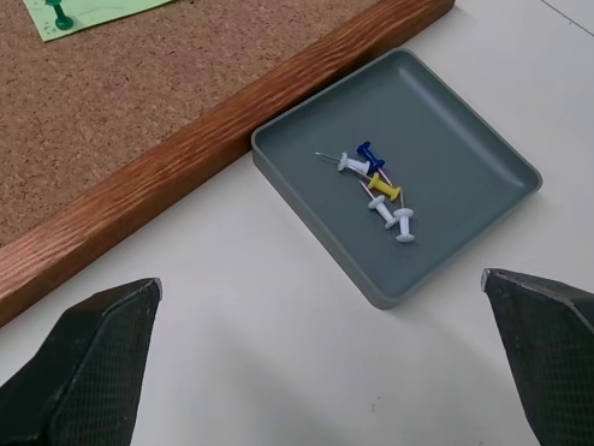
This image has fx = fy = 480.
Input: Is the green pushpin at (58,9) more distant from the camera than 100 mm?
Output: yes
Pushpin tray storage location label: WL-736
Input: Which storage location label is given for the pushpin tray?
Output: The pushpin tray's storage location label is WL-736.
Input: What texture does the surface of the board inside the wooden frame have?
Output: Speckled, grainy cork
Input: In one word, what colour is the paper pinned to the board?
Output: Green
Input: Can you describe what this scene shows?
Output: A shallow grey tray holding a small cluster of pushpins sits on a white surface. Next to it is a wood-framed cork board with a piece of green paper pinned to it. Two dark, textured gripper fingers show at the bottom corners.
